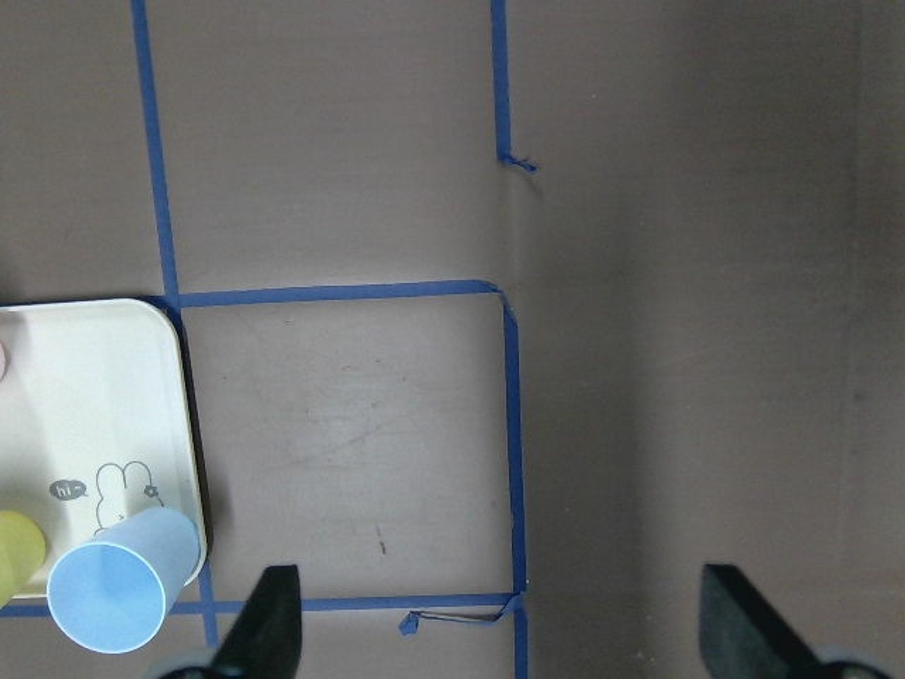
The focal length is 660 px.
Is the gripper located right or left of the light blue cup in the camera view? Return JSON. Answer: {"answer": "right"}
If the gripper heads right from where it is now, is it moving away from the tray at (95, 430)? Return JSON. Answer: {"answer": true}
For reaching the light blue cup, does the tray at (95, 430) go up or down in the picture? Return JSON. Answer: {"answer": "down"}
